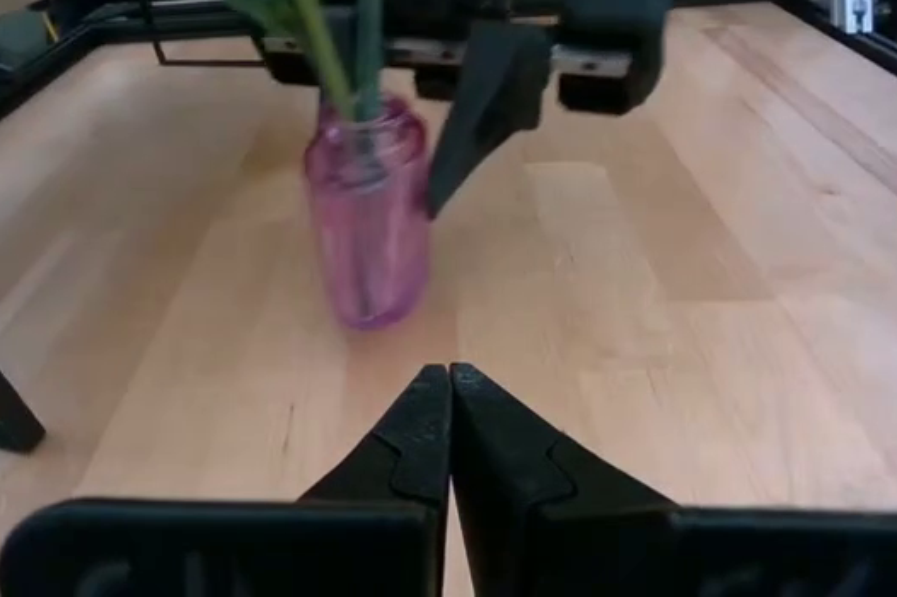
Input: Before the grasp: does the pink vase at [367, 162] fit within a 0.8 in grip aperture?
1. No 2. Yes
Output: 1. No
